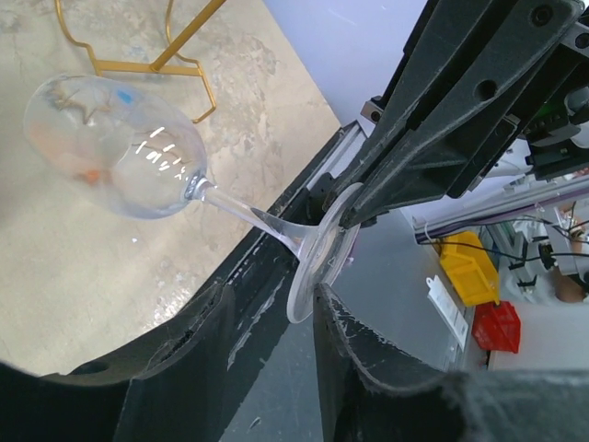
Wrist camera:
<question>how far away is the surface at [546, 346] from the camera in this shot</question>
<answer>~2680 millimeters</answer>
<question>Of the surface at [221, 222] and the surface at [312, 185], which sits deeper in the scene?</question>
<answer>the surface at [312, 185]</answer>
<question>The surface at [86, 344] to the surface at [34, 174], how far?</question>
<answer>~179 millimeters</answer>
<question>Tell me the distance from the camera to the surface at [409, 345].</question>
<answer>~772 millimeters</answer>
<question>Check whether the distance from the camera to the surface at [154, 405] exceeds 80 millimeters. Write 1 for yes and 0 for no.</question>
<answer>0</answer>
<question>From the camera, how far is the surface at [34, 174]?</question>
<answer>~395 millimeters</answer>
